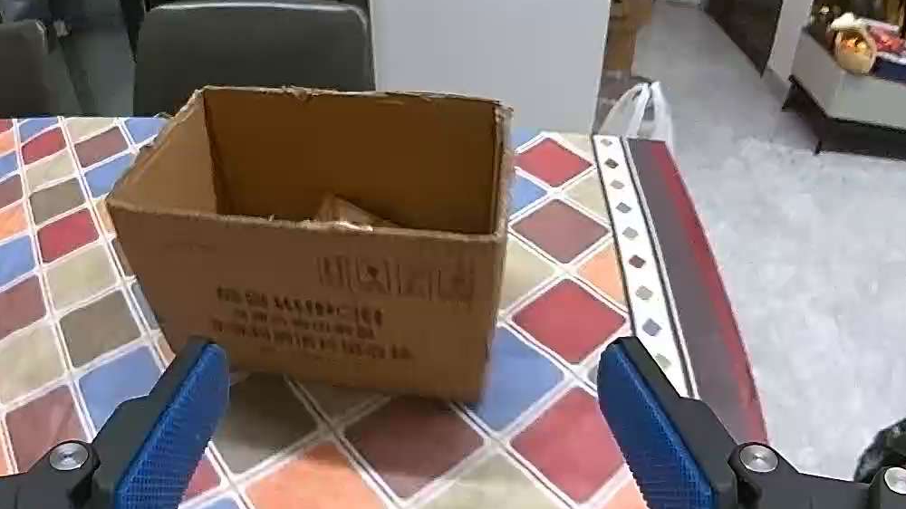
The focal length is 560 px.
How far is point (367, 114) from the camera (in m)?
0.396
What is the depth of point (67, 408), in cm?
34.1
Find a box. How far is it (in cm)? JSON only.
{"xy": [226, 246], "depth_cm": 29.2}
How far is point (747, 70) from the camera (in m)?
2.354
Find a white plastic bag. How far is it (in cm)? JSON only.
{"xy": [639, 115], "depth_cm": 143.9}
